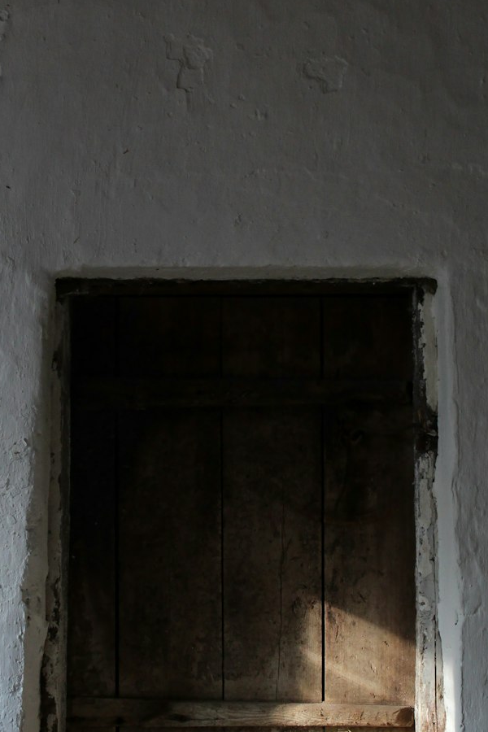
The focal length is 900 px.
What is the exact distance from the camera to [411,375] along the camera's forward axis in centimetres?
197

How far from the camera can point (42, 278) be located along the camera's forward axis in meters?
1.72

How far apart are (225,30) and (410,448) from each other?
95cm

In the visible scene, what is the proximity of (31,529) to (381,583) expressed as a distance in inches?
29.9

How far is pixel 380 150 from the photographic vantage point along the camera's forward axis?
5.71 ft

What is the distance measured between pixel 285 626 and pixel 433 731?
0.35 metres

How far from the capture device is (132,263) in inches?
67.5

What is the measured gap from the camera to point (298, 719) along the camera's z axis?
1950mm

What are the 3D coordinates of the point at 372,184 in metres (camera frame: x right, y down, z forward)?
(0.25, -0.35, 1.74)

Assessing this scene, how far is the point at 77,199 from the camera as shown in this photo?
1.72 metres

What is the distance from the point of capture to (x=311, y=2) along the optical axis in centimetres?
175

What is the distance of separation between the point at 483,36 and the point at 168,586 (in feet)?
4.25

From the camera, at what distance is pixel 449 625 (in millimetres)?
1760

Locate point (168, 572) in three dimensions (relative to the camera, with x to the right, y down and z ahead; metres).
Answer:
(-0.16, 0.44, 1.96)

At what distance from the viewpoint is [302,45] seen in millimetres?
1750

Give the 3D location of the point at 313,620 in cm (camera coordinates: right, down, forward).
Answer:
(15, 54, 197)

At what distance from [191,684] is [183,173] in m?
1.07

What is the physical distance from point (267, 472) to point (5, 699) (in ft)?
2.24
